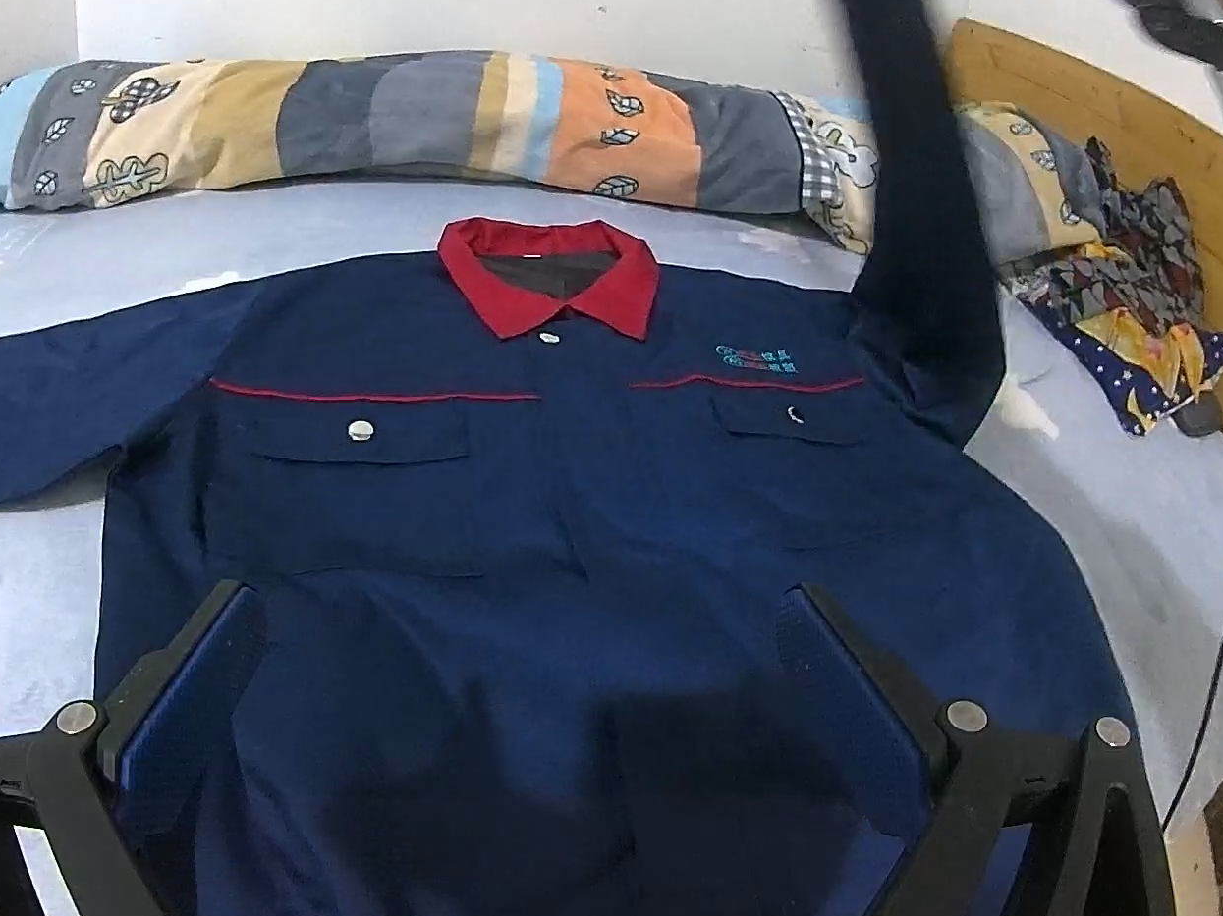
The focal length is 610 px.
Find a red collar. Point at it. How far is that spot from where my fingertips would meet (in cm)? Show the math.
Where the fingertips would meet: at (527, 572), depth ≈ 13.1 cm
Red collar: at (617, 299), depth ≈ 45.8 cm
Forward = object depth - fingertip depth = 45.8 - 13.1 = 32.7 cm
Right of the fingertips ≈ 6.8 cm
Down from the fingertips ≈ -12.2 cm
Total distance = √(forward² + right² + down²) = √(32.7² + 6.8² + (-12.2)²) = 35.6 cm
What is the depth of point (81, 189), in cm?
56.8
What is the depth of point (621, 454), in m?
0.338
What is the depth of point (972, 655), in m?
0.246
